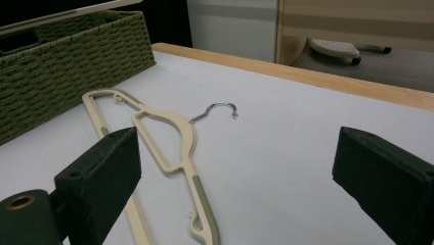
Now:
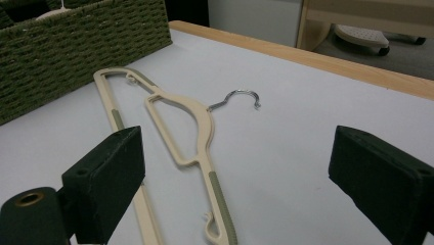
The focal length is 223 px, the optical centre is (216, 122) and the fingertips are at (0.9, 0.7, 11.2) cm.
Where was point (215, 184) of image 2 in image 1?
[198, 185]
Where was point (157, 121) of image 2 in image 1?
[143, 135]
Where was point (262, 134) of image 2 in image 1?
[240, 140]
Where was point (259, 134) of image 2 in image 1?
[237, 140]
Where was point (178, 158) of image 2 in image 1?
[164, 166]
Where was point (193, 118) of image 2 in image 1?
[177, 130]
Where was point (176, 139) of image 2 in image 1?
[162, 150]
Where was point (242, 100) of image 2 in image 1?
[221, 111]
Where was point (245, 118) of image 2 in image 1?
[224, 128]
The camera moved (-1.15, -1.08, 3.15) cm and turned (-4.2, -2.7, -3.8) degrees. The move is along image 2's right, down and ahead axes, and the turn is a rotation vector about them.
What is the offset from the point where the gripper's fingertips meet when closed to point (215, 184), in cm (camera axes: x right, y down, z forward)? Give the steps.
Match in image 1: (198, 185)
Lens distortion: small
Corrected for the turn = (198, 185) rotated by (4.2, 2.7, 3.8) degrees = (205, 167)
Shift in y = 167 − 184 = -17 px
Pixels from centre = 167 − 122 = 45 px
Depth = (focal length × move down − pixels from centre × move ahead) ÷ shift = (223 × (-1.08) − 45 × 3.15) ÷ (-17) = (-240.84 − 141.75) ÷ (-17) = -382.59 ÷ (-17) = 22.5 cm
Right of the camera = (x − centre x) × depth ÷ focal length = (215 − 216) × 22.5 ÷ 223 = -0.1 cm
Down from the camera = (y − centre y) × depth ÷ focal length = (184 − 122) × 22.5 ÷ 223 = 6.3 cm
Offset = (right, down, depth) − fingertips = (-0.1, 6.3, 22.5) − (0.9, 0.7, 11.2) = (-1.0, 5.6, 11.3) cm
Between the fingers? no
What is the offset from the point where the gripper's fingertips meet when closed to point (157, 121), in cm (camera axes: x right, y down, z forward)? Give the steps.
Match in image 1: (143, 135)
Lens distortion: small
Corrected for the turn = (143, 135) rotated by (4.2, 2.7, 3.8) degrees = (154, 114)
Shift in y = 114 − 121 = -7 px, too small to triangulate
Depth ≈ 31.0 cm
Right of the camera ≈ -8.3 cm
Down from the camera ≈ 0.0 cm
Offset = (right, down, depth) − fingertips = (-8.3, 0.0, 31.0) − (0.9, 0.7, 11.2) = (-9.2, -0.7, 19.8) cm
Between the fingers? no
